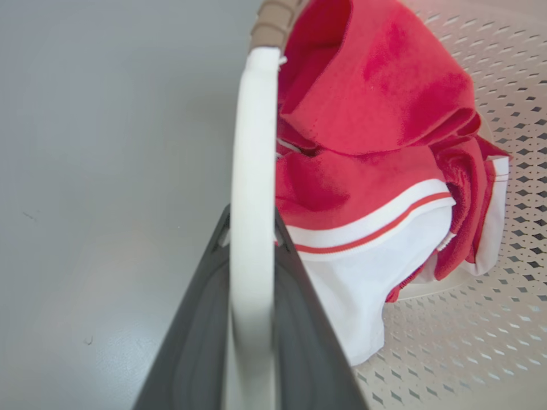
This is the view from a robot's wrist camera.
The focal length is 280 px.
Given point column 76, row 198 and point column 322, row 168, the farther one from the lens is point column 76, row 198.
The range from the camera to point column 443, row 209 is 15.3 cm.
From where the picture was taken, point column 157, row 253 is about 28.8 cm away.
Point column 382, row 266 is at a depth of 14.0 cm.
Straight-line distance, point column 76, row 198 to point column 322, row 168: 26.0 cm.
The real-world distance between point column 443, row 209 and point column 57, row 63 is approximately 34.7 cm.
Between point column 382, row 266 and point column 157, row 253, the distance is 23.1 cm.
